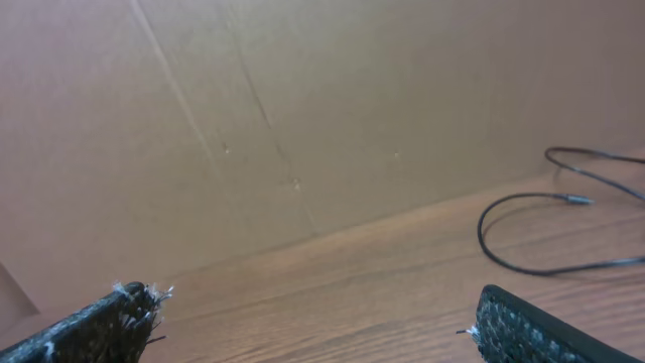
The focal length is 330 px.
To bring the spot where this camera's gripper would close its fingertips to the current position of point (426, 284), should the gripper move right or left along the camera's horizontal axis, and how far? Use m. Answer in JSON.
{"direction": "right", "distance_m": 0.135}

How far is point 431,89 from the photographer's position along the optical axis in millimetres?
522

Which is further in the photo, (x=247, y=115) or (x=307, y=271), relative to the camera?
(x=247, y=115)

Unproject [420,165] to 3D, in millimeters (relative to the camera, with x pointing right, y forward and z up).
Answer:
(177, 569, 24)

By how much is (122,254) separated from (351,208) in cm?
54.1

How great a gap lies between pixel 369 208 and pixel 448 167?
6.19 inches

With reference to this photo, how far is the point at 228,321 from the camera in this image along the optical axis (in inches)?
19.80

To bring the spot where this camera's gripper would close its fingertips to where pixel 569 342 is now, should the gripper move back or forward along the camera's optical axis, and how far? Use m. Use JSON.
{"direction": "back", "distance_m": 0.033}

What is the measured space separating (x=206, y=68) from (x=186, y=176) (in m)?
0.216

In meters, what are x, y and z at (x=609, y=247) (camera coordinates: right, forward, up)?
(0.317, 0.354, -0.074)

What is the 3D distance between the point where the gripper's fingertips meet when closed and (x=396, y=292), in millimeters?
356

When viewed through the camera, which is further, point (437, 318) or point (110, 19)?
point (110, 19)

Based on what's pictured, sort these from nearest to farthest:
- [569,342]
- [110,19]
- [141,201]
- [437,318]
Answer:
[569,342]
[437,318]
[110,19]
[141,201]

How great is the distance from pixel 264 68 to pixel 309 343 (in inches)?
16.70

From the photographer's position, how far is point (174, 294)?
658 mm

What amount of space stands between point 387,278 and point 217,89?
42.2cm

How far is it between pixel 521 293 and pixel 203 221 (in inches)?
22.32

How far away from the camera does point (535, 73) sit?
19.33 inches

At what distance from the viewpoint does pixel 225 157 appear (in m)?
0.620

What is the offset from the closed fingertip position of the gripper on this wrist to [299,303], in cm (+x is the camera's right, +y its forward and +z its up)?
(-2.8, 38.1, -14.5)

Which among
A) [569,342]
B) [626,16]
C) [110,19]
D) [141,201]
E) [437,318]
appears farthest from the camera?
[141,201]

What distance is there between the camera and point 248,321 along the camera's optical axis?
0.483 m

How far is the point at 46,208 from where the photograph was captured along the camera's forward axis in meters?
0.732

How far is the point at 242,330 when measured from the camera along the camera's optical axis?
469 mm

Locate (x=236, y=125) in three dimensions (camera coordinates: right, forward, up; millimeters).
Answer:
(-151, 594, 99)

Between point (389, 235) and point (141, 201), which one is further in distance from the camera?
point (141, 201)

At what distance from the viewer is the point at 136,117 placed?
618 millimetres
